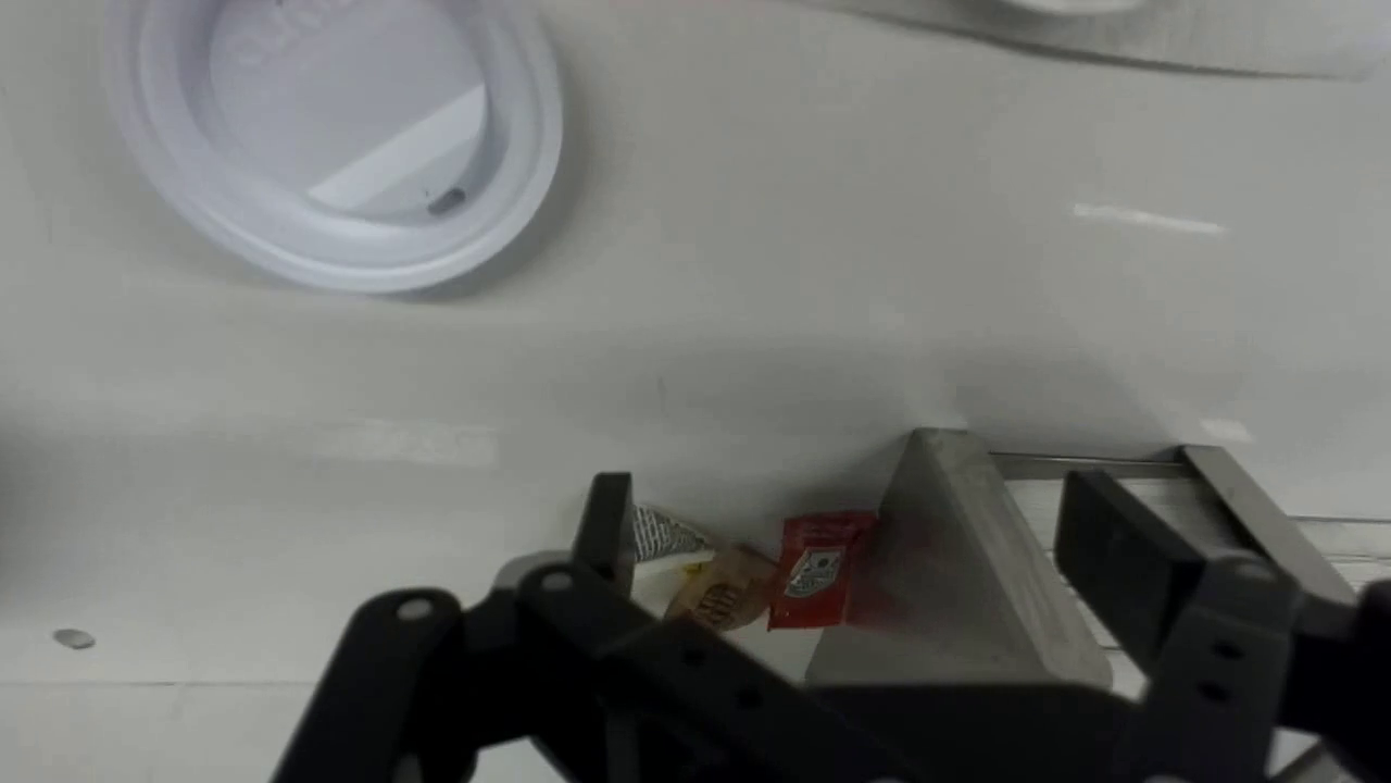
camera depth of the red packet at (823,536): 32.0 cm
estimated width of the red packet at (823,536): 3.2 cm
the brown packet at (722,599) distance from viewpoint: 34.0 cm
